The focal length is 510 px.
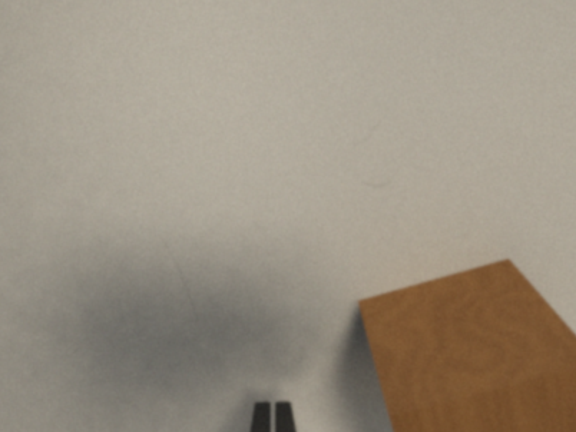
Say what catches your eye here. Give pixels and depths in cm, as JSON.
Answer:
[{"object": "cube", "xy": [490, 404], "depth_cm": 10.5}]

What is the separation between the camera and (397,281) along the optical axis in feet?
0.467

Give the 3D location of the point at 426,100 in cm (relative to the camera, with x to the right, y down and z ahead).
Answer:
(3.3, -2.8, 12.3)

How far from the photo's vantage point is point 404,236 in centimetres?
13.7

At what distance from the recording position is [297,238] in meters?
0.136

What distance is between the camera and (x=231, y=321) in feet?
0.481

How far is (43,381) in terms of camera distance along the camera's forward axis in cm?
15.4

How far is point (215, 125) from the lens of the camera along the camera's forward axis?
0.406 feet

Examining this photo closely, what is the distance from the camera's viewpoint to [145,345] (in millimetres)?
149

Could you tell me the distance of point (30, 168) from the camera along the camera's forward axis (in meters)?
0.127
